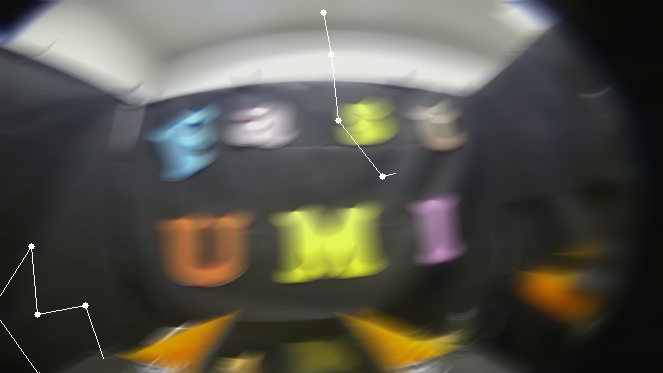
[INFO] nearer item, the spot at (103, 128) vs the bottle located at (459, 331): The bottle located at (459, 331).
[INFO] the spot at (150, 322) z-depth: 22 inches.
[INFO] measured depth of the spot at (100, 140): 22 inches.
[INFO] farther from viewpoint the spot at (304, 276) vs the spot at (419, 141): The spot at (419, 141).
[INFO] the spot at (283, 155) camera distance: 33 inches.
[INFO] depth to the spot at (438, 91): 40 inches.
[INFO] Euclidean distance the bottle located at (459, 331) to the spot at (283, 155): 35 inches.
